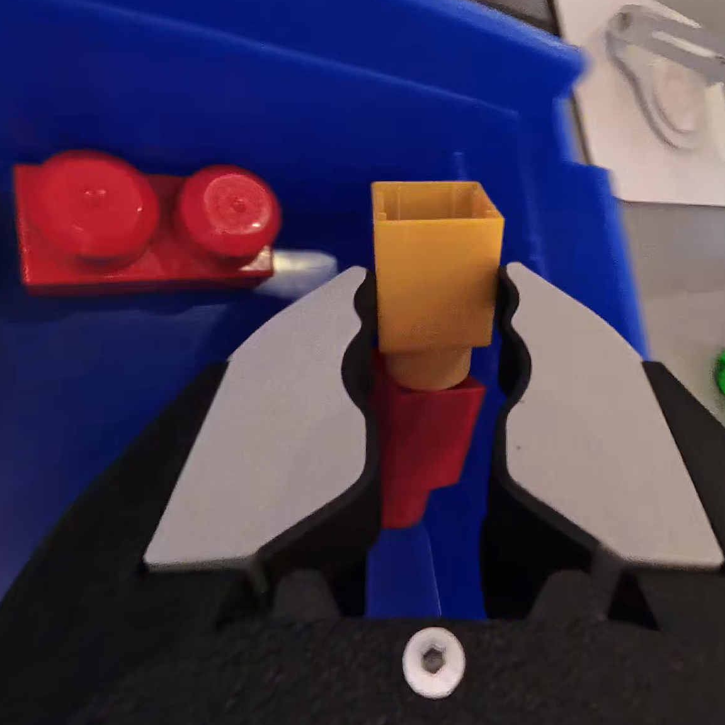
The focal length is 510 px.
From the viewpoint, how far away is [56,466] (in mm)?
157

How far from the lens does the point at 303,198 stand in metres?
0.184

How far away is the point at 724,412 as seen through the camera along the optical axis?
33.1 cm

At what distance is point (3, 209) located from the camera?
0.153 metres

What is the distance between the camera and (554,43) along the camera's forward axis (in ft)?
0.393

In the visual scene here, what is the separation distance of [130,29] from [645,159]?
1.083 feet

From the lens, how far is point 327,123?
0.139 m

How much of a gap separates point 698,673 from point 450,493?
145 mm

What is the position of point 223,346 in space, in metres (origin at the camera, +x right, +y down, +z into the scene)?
(-0.044, -0.007, 0.178)

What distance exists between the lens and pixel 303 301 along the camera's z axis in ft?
0.369

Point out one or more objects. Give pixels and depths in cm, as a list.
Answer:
- yellow block (436, 268): 12.2 cm
- blue bin (164, 19): 9.9 cm

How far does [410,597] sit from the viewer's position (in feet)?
0.661

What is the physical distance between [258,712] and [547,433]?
0.162ft

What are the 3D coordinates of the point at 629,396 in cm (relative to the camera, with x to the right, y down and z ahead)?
(4.5, 0.5, 8.0)
